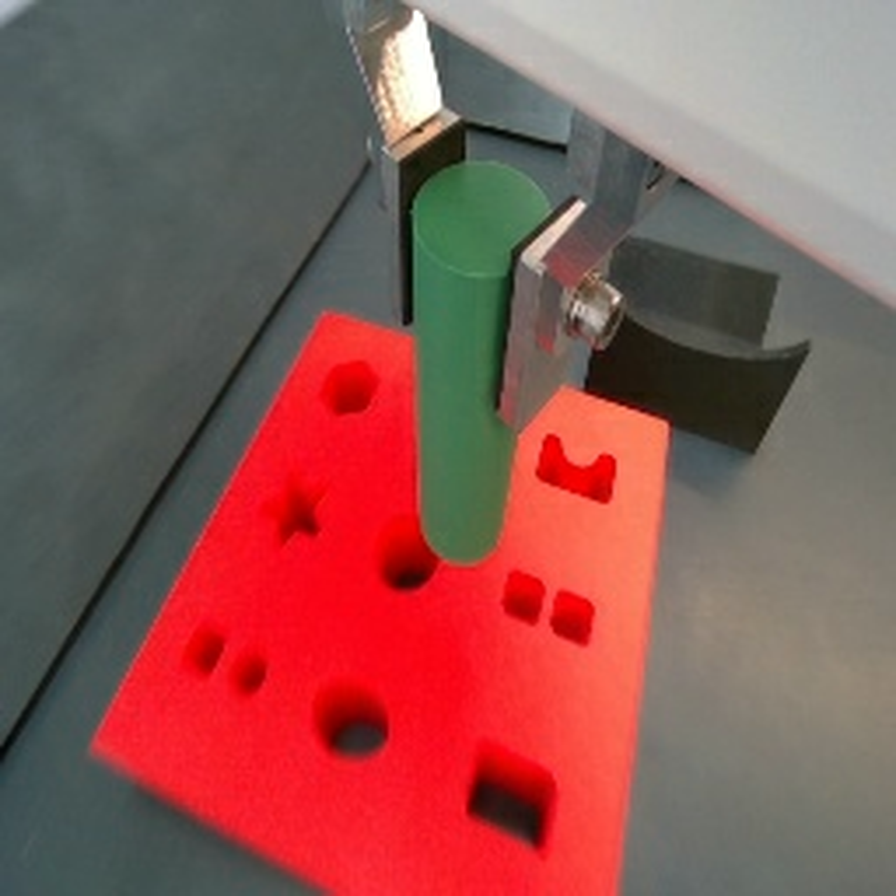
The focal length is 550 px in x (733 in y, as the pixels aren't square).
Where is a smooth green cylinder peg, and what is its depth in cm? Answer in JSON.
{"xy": [470, 218], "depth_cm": 12.7}
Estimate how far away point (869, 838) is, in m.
0.262
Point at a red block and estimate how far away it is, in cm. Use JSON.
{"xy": [355, 708], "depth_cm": 27.5}
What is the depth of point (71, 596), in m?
0.317
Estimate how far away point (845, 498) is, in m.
0.349
